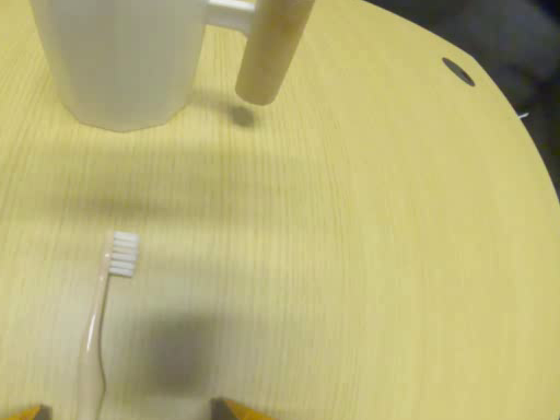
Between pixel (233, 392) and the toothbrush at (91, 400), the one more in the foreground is the toothbrush at (91, 400).
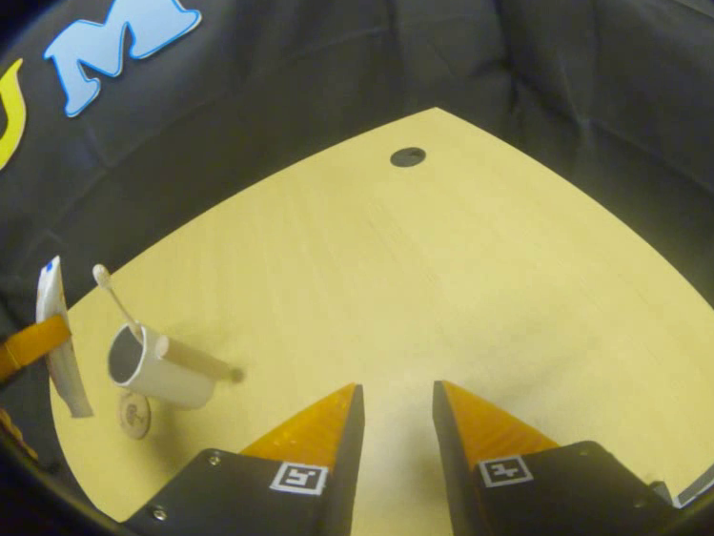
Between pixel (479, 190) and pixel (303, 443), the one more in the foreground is pixel (303, 443).
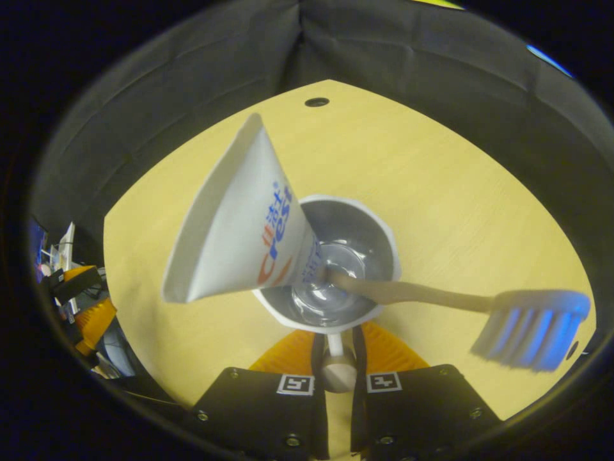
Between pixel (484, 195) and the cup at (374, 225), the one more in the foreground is the cup at (374, 225).
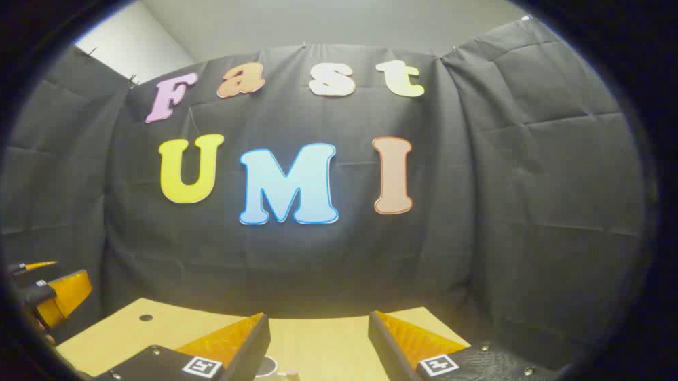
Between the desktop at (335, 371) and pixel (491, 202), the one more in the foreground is the desktop at (335, 371).
